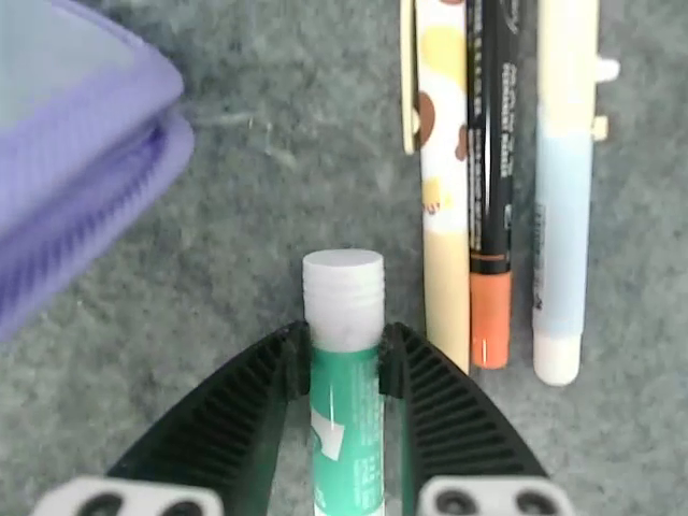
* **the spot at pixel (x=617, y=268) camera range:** 0.128 m
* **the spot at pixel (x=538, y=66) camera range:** 0.117 m
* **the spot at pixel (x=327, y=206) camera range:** 0.124 m
